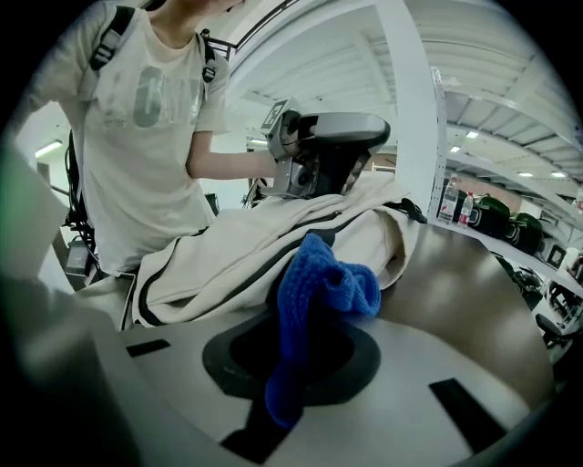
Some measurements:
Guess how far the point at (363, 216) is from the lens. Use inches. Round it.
~5 in
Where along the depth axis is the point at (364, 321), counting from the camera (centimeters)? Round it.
~7 cm
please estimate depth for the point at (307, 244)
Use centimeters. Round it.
~9 cm
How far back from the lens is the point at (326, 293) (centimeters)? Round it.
~8 cm
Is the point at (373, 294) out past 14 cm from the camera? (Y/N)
N
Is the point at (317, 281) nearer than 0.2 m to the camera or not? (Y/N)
Y
